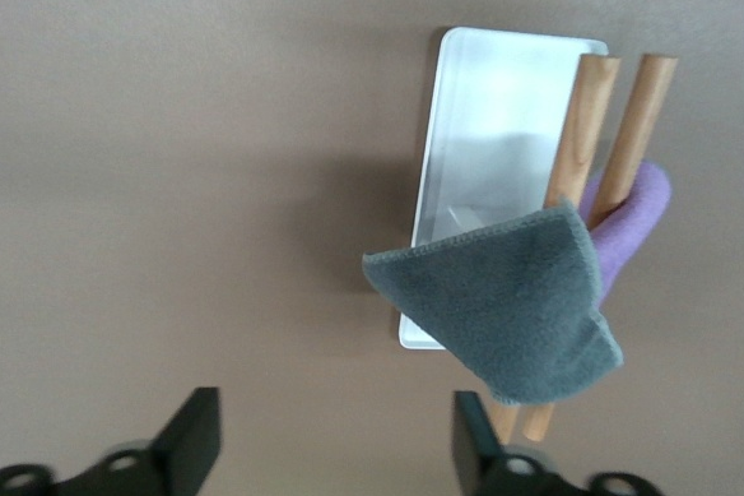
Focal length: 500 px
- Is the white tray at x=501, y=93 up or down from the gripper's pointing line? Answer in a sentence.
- In the gripper's own frame, pointing straight at the white tray at x=501, y=93 requires the gripper to move up.
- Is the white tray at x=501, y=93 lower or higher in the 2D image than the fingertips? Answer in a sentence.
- In the 2D image, the white tray at x=501, y=93 appears higher than the fingertips.
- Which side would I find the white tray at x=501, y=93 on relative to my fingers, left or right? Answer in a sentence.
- From the hand's current position, the white tray at x=501, y=93 is to the right.
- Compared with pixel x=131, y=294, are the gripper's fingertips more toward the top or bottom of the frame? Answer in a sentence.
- The gripper's fingertips are closer to the bottom edge than pixel x=131, y=294.
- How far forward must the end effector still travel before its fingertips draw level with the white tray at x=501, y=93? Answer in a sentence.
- The approach-axis offset between the TCP and the white tray at x=501, y=93 is 6.7 in.
